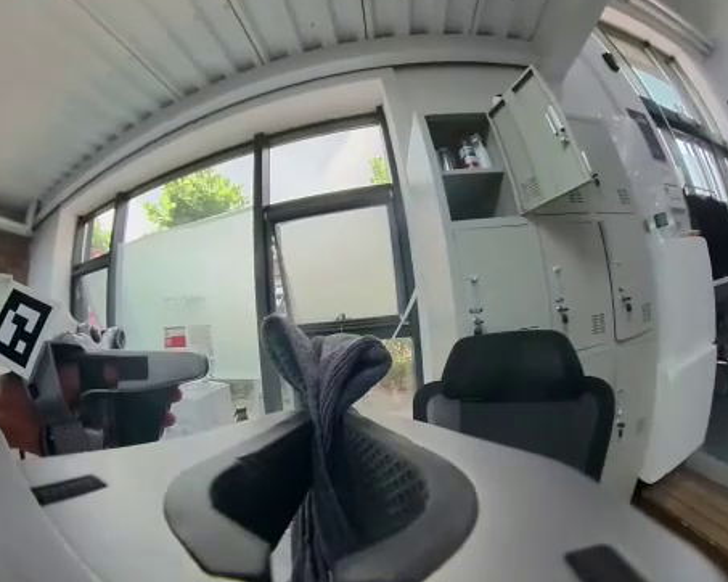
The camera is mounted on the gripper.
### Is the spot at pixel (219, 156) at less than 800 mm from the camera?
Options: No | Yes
No

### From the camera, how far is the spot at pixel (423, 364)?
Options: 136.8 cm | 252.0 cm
136.8 cm

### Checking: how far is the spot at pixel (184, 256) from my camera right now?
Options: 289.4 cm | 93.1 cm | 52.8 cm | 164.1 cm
164.1 cm

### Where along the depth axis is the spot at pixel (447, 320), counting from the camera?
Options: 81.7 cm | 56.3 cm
81.7 cm

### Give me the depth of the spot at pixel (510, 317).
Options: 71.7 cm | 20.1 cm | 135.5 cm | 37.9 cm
71.7 cm

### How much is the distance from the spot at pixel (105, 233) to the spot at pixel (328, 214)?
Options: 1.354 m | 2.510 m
2.510 m

